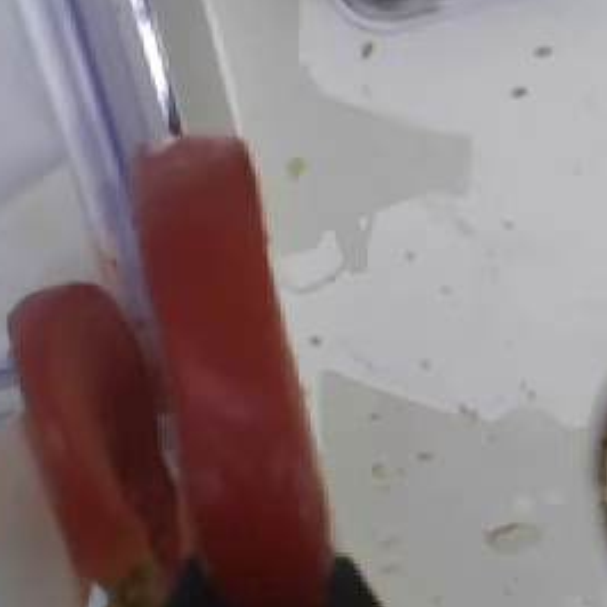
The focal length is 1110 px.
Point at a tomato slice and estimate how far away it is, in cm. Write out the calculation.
Position in the image: (249, 466)
Edge pixels: (170, 405), (295, 377)
Span in pixels = sqrt((295 - 170)^2 + (405 - 377)^2) = 128 px
True span ≈ 1.1 cm
Depth = focal length * true span / span in pixels = 1110 * 1.1 / 128 = 9.5 cm
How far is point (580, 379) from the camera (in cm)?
23.2
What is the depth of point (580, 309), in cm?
22.6
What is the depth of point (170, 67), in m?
0.21
